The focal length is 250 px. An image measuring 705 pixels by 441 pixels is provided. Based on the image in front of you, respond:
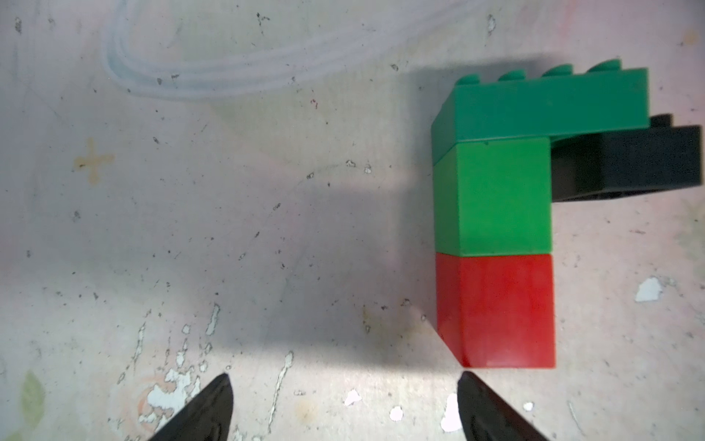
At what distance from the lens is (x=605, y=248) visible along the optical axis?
0.370ft

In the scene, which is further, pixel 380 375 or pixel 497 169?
pixel 380 375

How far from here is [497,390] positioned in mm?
118

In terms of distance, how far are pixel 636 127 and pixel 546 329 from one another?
0.07 metres

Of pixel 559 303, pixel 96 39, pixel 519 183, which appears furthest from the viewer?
pixel 96 39

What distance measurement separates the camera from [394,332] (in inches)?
4.82

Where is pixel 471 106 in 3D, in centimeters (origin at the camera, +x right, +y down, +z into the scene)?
(4.6, -4.3, 8.9)

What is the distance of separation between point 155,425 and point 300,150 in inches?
6.33

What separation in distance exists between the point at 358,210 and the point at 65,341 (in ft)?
0.59

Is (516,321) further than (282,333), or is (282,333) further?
(282,333)

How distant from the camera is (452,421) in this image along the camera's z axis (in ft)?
0.40

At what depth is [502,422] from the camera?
2.67 inches

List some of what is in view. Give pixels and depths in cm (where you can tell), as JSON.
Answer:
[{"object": "dark green top bar", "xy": [545, 106], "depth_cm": 8.7}, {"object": "green brick", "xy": [494, 194], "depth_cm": 8.9}, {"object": "black brick", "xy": [645, 164]}, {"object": "red brick", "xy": [496, 309], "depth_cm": 8.9}]

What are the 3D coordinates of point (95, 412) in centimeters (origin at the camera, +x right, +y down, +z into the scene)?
(-14.2, 9.3, 13.9)

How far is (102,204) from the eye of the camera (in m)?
0.14

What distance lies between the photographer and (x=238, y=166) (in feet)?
0.42

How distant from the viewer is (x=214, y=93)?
129 millimetres

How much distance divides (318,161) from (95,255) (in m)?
0.13
